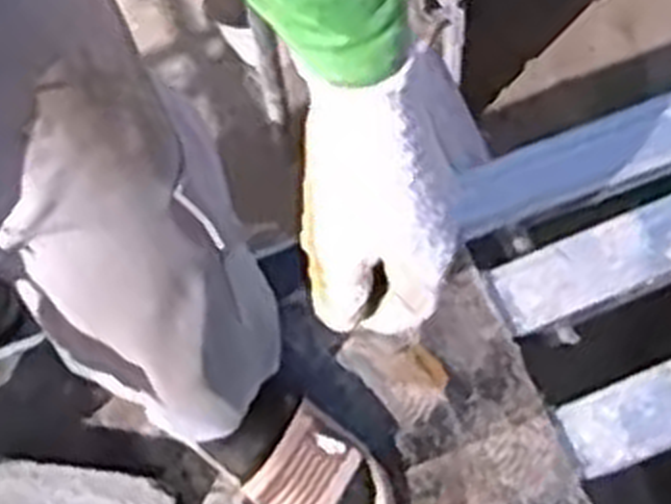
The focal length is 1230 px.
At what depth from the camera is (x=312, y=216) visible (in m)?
0.57

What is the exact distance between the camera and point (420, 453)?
1212 mm

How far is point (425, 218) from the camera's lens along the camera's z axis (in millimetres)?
560

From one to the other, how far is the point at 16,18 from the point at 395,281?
0.716ft

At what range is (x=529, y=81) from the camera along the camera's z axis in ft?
9.60

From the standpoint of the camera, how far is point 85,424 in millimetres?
1239

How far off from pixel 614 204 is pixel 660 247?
0.228 feet

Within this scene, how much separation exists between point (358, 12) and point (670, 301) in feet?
3.69

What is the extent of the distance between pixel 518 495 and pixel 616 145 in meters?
0.40

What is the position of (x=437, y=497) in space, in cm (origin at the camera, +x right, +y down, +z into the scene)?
(9.9, 23.5, 119.6)

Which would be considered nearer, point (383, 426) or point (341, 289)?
point (341, 289)

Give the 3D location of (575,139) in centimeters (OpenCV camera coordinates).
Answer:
(26.6, -12.4, 134.2)

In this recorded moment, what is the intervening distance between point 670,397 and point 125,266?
72.6 cm

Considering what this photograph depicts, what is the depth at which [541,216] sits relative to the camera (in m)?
1.33

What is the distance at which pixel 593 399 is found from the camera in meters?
1.24

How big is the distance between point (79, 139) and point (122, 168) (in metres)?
0.03

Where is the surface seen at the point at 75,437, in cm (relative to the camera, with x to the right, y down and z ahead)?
(-25.4, 18.1, 122.6)

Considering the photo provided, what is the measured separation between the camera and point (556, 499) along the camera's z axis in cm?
118.9

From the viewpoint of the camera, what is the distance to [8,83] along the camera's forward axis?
55.4 centimetres
